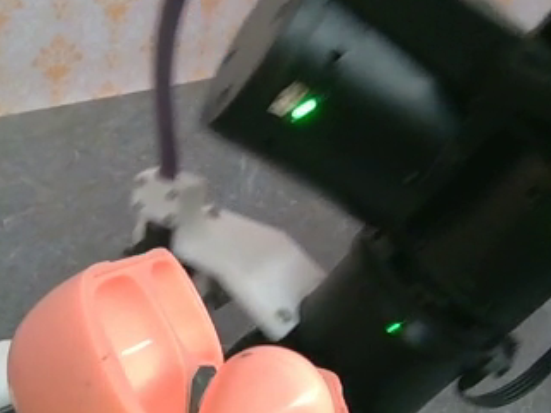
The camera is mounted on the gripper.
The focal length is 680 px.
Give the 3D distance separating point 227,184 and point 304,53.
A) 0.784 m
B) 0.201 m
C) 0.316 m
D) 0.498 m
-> D
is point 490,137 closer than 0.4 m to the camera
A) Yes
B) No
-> A
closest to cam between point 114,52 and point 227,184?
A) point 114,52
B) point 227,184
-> B
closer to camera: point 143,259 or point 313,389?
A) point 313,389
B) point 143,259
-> A
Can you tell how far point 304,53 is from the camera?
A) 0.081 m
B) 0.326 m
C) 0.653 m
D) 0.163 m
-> D
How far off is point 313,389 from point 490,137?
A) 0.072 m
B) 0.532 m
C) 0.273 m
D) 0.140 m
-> D
